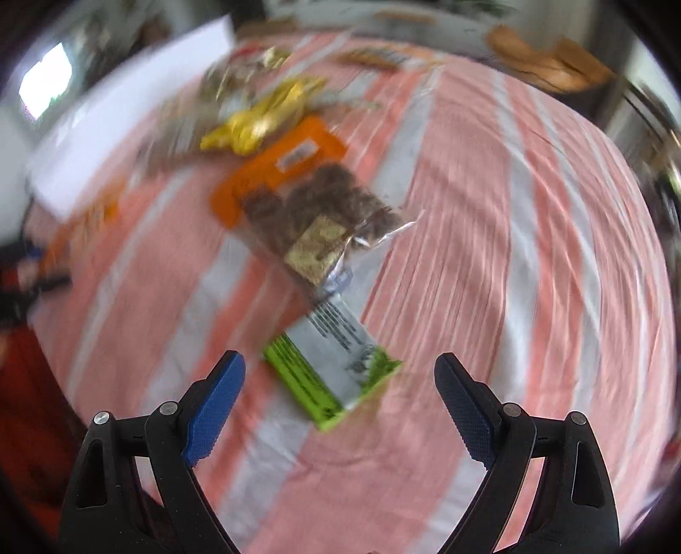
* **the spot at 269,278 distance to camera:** 138 mm.
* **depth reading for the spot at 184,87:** 282 mm.
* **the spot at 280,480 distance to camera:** 96 mm.
